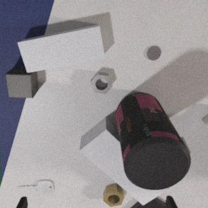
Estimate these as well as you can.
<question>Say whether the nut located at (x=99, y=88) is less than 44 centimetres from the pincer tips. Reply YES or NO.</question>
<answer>YES.</answer>
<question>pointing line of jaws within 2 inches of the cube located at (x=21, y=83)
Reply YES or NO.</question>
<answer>NO.</answer>
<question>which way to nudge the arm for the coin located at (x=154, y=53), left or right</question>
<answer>right</answer>
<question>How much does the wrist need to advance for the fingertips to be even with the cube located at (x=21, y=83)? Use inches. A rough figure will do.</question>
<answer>7</answer>
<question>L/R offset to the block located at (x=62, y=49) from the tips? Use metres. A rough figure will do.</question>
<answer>left 0.04</answer>
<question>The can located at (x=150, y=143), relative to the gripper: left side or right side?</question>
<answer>right</answer>
